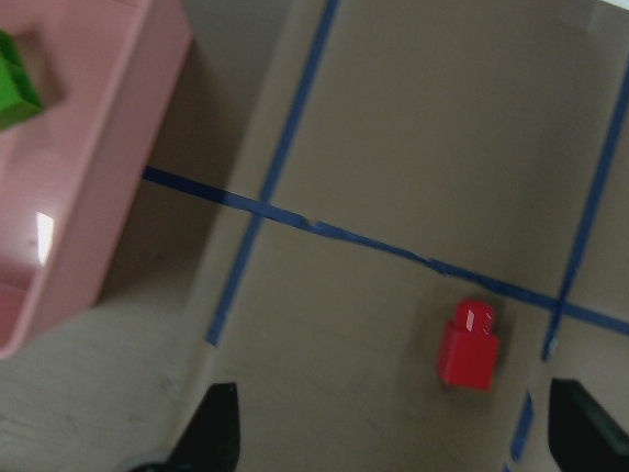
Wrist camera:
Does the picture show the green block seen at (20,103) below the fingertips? No.
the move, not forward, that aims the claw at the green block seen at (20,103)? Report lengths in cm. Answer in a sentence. Go 23.8 cm left and 11.2 cm up.
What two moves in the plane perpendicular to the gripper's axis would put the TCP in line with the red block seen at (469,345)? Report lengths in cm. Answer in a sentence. It's 6.7 cm right and 5.4 cm down in the gripper's frame.
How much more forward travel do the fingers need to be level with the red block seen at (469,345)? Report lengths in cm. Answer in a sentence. It's 18.7 cm.
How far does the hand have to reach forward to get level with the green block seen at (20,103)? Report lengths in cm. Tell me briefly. Around 19.4 cm forward.
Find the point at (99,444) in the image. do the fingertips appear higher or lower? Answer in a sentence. In the image, the fingertips appear higher than the point at (99,444).
